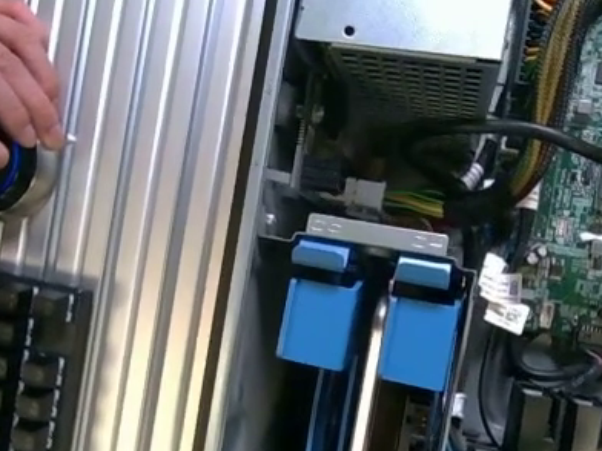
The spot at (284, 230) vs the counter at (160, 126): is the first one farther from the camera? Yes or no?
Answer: no
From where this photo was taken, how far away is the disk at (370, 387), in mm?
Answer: 190 mm
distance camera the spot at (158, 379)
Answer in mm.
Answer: 374 mm
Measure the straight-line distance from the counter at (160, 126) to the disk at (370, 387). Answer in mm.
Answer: 252 mm
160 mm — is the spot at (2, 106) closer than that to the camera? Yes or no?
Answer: no
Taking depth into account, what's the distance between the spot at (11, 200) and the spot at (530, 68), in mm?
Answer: 302 mm
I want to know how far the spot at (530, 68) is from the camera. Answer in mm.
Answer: 285 mm
